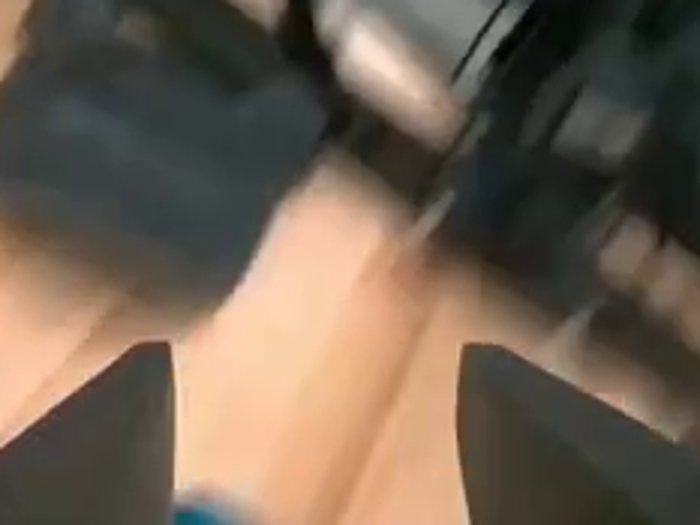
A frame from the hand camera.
I'd like to know which is nearer the camera: pixel (x=196, y=289) or pixel (x=662, y=496). Use a full sentence.
Answer:
In the comparison between pixel (x=196, y=289) and pixel (x=662, y=496), the closer to the camera is pixel (x=662, y=496).
How distant is pixel (x=665, y=367) from pixel (x=680, y=457)? Use a full sentence.
Answer:
Between pixel (x=680, y=457) and pixel (x=665, y=367), the distance is 57.0 centimetres.
the depth at pixel (x=680, y=457)? Use a full sentence.
Answer:
As far as I can tell, pixel (x=680, y=457) is 8.2 centimetres from the camera.
Guess how far pixel (x=154, y=484) is from the lens. Use a full sentence.
Answer:
The image puts pixel (x=154, y=484) at a depth of 8.8 centimetres.
